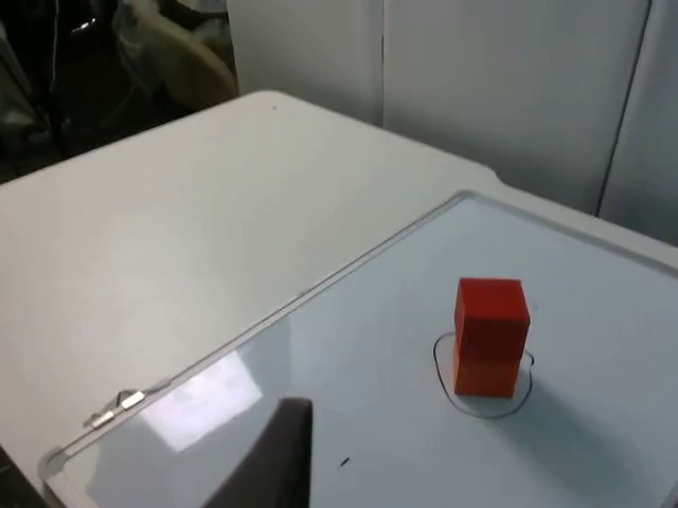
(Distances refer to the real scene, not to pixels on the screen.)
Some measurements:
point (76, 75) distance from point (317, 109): 181.1 cm.
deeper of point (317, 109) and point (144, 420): Point (317, 109).
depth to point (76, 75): 253.4 cm.
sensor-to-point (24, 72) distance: 236.4 cm.
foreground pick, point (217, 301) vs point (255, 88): Point (217, 301).
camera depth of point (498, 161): 95.1 cm.
